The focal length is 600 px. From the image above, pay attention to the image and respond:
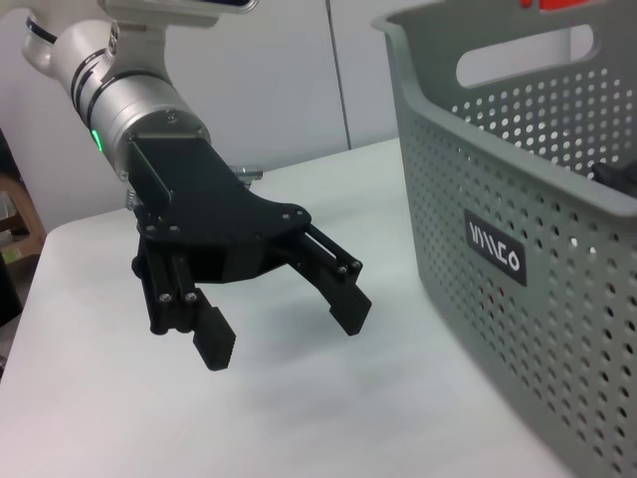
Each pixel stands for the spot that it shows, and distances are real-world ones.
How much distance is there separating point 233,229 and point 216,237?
1.1 centimetres

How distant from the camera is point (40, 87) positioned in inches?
26.47

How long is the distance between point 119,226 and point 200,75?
196 millimetres

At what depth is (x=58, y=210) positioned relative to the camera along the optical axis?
73.3cm

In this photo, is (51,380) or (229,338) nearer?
(229,338)

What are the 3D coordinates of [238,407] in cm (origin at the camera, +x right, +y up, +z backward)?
(-5.2, -10.1, -36.8)

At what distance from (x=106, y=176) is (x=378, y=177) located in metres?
0.326

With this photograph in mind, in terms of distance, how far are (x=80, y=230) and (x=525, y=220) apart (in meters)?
0.543

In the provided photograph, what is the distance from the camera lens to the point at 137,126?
35.3cm

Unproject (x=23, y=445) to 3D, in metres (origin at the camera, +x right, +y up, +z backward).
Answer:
(-0.185, -0.125, -0.374)

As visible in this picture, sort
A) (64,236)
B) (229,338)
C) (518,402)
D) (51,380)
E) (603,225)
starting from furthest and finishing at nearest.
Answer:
(64,236), (51,380), (518,402), (229,338), (603,225)

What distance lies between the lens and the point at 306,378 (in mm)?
380

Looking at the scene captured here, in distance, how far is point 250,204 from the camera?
325 millimetres

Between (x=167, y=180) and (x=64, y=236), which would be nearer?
(x=167, y=180)

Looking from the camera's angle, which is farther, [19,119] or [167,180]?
[19,119]

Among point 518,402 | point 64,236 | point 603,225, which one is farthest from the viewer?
point 64,236

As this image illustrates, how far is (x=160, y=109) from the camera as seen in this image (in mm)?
356

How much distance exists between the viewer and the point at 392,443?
322mm

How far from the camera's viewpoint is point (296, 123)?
741 mm

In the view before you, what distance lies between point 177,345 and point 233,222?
16.6 cm

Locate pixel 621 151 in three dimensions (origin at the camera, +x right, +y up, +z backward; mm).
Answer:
(238, 73, -488)

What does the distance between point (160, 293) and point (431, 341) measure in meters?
0.190

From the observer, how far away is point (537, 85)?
44.7cm
